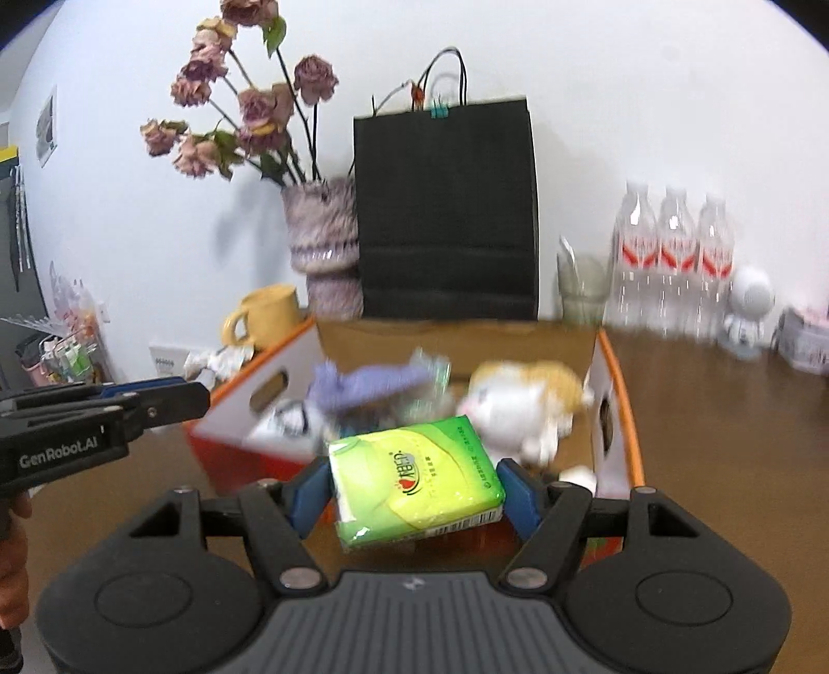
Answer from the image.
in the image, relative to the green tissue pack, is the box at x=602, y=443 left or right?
right
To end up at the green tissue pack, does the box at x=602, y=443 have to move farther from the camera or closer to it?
closer
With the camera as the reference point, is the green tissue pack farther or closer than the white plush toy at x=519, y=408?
closer
